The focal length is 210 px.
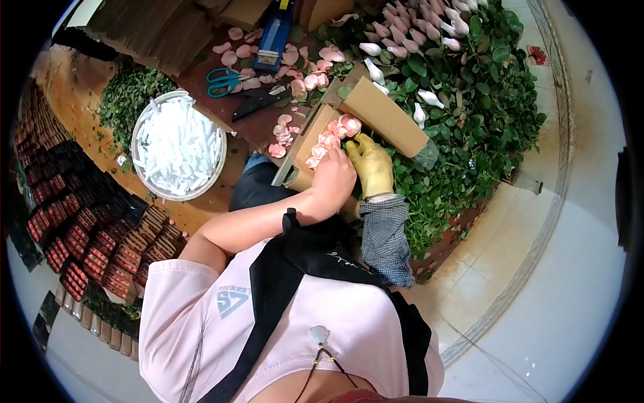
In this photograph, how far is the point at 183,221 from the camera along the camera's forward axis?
1359 mm

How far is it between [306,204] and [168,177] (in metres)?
0.94

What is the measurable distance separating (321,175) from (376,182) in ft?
0.35

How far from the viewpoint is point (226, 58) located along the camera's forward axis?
0.39 metres

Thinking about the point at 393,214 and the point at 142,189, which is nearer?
the point at 393,214

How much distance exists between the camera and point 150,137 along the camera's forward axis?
0.74 metres

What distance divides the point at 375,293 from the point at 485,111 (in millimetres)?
705

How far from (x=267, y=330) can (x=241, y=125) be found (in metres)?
0.47

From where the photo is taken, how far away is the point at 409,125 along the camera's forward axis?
38.0 centimetres

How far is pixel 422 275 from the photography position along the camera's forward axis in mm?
998

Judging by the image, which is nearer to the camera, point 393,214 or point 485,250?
point 393,214

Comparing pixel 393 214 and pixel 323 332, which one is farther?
pixel 393 214

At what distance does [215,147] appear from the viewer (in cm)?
88.7

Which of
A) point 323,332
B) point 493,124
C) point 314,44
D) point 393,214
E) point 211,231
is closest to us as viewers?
point 323,332

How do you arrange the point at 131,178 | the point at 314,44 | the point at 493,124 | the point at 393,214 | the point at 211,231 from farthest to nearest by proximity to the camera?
1. the point at 131,178
2. the point at 493,124
3. the point at 314,44
4. the point at 393,214
5. the point at 211,231

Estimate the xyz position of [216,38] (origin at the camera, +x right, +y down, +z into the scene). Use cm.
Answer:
(-25.8, -40.8, 35.2)

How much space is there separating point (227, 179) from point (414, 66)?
1.35 metres

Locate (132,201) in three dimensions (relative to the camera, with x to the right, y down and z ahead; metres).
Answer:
(-1.437, 0.010, 1.112)

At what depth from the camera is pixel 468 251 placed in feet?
3.14

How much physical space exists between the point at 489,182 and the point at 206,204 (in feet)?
5.65

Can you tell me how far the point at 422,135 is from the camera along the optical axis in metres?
0.40

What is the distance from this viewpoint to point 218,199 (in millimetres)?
1415

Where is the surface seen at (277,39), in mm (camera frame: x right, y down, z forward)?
(-96, -376, 369)
